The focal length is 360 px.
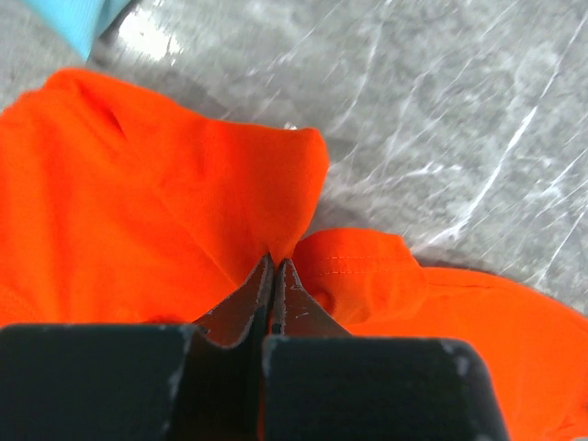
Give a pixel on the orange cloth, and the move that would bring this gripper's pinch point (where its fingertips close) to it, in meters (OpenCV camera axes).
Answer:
[184,202], offset (-0.045, -0.027, 0.021)

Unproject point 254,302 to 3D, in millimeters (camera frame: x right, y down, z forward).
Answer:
(-10, 21, 96)

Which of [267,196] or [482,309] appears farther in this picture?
[482,309]

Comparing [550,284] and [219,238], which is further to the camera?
[550,284]

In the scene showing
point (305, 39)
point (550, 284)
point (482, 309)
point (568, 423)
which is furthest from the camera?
point (568, 423)

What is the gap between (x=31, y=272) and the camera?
0.172m

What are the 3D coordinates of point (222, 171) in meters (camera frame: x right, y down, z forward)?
(-0.032, -0.024, 0.168)

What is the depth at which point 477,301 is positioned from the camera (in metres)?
0.279

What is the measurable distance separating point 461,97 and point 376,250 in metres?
0.116

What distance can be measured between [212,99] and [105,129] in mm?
53

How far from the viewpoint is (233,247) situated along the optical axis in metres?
0.169

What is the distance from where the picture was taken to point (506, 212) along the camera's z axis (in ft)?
0.876

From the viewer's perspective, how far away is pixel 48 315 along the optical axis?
18.2 centimetres

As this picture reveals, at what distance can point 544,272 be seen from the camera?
0.304m

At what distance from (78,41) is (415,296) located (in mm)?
192

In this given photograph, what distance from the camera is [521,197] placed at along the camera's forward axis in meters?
0.266

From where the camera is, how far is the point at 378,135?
0.215 meters

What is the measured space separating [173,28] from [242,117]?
5.1cm
